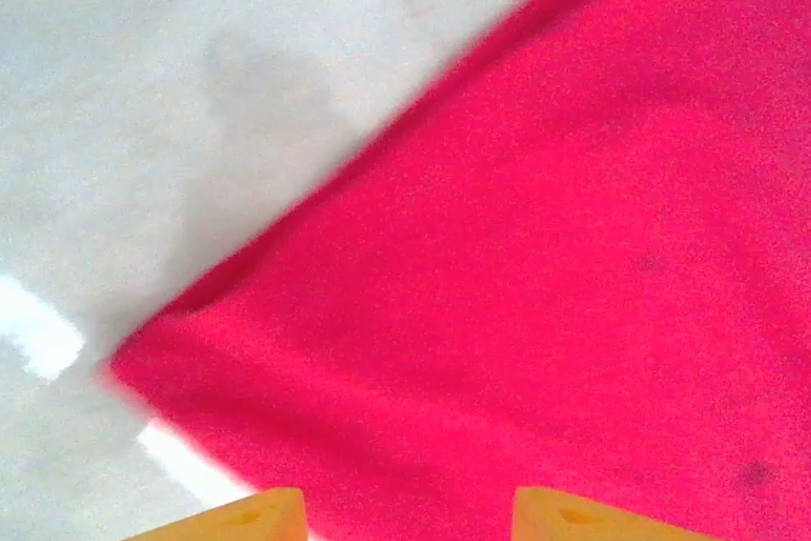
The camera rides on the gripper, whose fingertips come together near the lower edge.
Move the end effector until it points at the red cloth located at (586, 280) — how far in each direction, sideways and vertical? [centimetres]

right: 5.8 cm, then up: 0.0 cm

